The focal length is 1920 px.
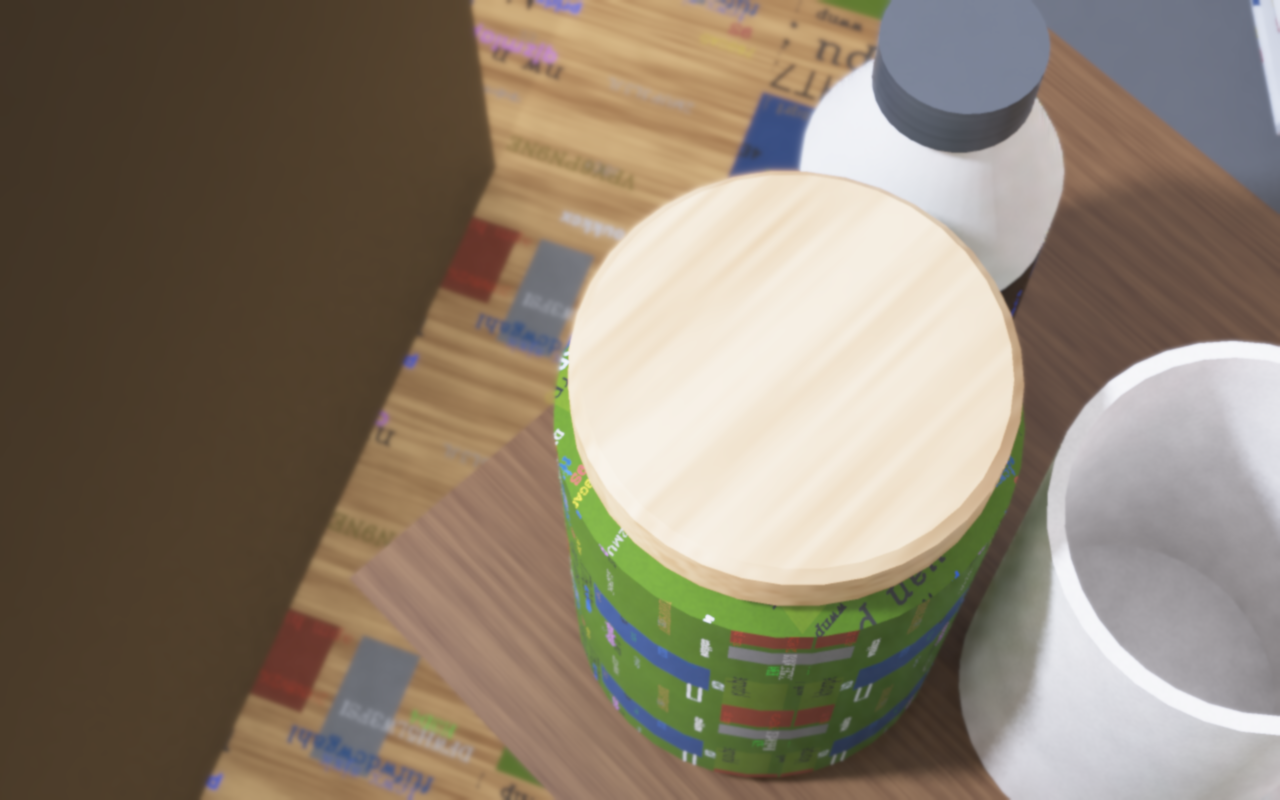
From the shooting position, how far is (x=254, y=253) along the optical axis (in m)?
1.019

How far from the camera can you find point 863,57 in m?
1.466

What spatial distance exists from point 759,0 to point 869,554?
123.1 centimetres

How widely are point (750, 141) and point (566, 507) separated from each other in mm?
1115

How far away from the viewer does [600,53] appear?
1469 mm

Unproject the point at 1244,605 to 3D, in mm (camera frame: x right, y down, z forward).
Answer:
(135, 46, 429)

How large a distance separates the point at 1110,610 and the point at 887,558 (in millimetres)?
146

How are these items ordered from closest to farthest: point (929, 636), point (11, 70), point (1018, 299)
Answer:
point (929, 636)
point (1018, 299)
point (11, 70)

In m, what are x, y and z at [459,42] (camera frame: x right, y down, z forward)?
(-0.117, -0.231, 1.242)

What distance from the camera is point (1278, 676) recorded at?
1.383 feet

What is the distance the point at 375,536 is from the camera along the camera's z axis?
1314 mm

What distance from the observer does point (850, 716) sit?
37.9cm

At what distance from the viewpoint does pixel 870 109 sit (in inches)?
13.93

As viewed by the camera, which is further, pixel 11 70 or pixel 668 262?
pixel 11 70

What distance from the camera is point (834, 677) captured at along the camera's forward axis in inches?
13.61

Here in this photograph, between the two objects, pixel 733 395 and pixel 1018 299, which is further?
pixel 1018 299

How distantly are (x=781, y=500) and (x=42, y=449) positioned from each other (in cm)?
61.5
